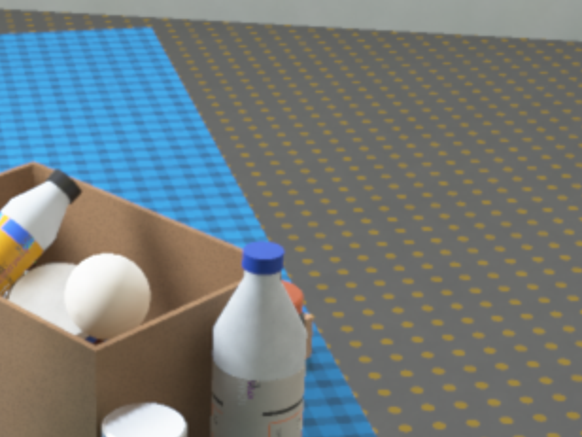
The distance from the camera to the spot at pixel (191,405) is 1.20 m.
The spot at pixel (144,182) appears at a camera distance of 1.81 m.
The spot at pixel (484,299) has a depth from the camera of 2.94 m.
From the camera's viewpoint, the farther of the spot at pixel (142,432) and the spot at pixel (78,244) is the spot at pixel (78,244).
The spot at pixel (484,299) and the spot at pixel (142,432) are 1.91 m apart.
